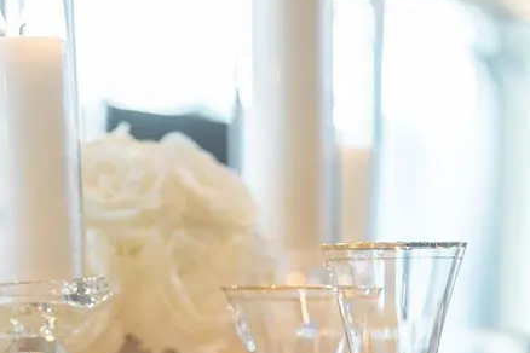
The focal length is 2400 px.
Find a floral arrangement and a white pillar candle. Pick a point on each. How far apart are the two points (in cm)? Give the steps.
Floral arrangement: pixel (159, 275), depth: about 153.2 cm
White pillar candle: pixel (26, 157), depth: about 143.4 cm
Difference in the image plane: about 10.5 cm
Depth difference = 153.2 - 143.4 = 9.8 cm
Distance = sqrt(difference in the image plane^2 + depth difference^2) = sqrt(10.5^2 + 9.8^2) = 14.4 cm
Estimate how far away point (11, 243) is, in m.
1.420
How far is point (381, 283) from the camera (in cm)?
131.6
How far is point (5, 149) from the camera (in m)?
1.435
